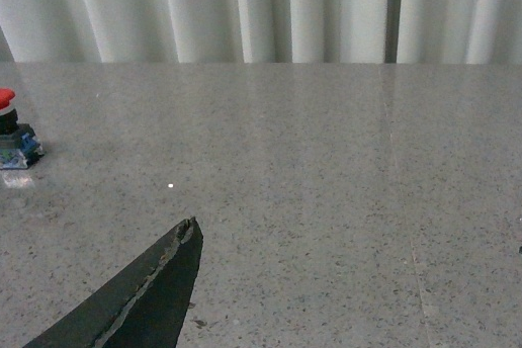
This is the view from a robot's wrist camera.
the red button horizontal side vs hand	left
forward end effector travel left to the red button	274 mm
